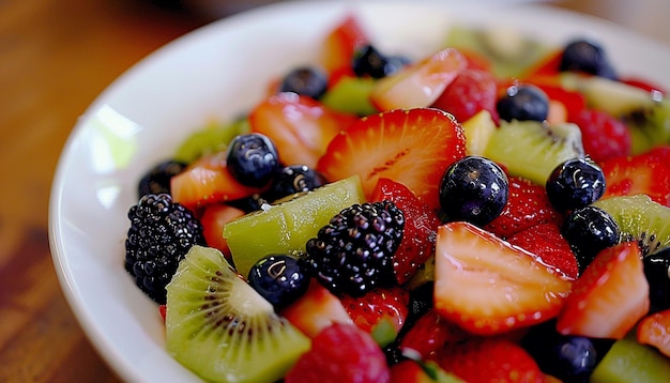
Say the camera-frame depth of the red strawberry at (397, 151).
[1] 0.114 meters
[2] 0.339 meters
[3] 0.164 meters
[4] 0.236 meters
[4] 0.236 meters
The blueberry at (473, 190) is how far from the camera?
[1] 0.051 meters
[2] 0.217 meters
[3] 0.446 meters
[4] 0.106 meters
[2] 0.217 meters
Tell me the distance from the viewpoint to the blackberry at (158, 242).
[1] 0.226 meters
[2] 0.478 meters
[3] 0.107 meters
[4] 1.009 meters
[1] 0.226 meters
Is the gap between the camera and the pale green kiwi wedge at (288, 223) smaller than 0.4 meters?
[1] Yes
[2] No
[1] Yes
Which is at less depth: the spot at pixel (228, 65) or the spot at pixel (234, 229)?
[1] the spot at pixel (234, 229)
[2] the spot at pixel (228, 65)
[1] the spot at pixel (234, 229)
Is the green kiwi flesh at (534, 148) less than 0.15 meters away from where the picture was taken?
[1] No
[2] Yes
[1] No
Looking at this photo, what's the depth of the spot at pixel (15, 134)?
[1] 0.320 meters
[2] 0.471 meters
[1] 0.320 meters
